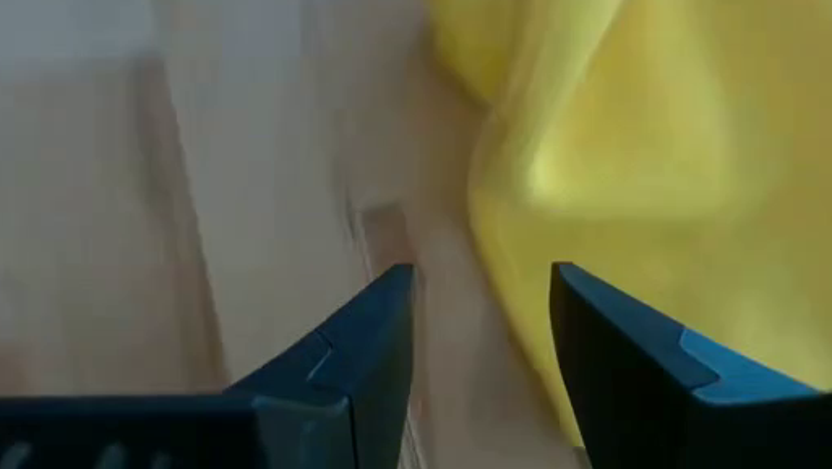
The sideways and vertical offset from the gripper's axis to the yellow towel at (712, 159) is 0.08 m to the right and 0.01 m up.
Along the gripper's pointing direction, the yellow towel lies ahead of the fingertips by 0.07 m.
